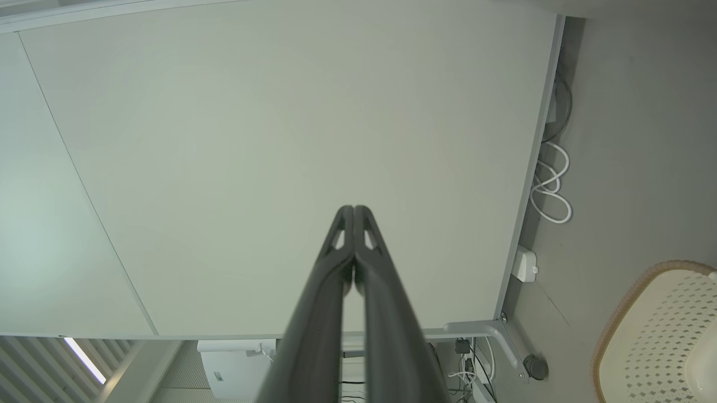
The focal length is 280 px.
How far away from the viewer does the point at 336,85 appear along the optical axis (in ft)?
1.952

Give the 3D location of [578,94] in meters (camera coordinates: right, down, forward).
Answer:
(0.504, -0.239, 0.602)

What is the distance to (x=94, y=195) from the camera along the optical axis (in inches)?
27.49

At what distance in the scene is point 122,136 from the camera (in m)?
0.636

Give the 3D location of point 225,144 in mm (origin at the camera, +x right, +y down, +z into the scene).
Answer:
(-312, -133, 649)

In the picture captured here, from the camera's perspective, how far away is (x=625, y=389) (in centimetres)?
38.9

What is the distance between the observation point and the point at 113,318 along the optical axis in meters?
0.914

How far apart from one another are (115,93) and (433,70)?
70.6 cm

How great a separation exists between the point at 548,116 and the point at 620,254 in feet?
1.168

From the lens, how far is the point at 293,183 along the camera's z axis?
27.43 inches

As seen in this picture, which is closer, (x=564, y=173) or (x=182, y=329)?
(x=564, y=173)

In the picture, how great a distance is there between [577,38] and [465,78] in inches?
10.92

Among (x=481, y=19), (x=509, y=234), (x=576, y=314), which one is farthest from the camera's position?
(x=509, y=234)

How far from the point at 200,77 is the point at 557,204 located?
0.907m

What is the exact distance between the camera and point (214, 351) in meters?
1.033

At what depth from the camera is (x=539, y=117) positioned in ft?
2.057

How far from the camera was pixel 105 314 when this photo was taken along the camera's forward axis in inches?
35.68

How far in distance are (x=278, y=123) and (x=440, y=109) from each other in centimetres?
37.3

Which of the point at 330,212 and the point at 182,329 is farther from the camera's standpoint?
the point at 182,329

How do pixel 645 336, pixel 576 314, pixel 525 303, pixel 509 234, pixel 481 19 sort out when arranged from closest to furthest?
pixel 645 336, pixel 481 19, pixel 576 314, pixel 509 234, pixel 525 303

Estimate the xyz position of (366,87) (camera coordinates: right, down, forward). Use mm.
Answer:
(22, -246, 596)

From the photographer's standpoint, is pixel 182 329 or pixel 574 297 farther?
pixel 182 329

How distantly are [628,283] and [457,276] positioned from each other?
403 millimetres
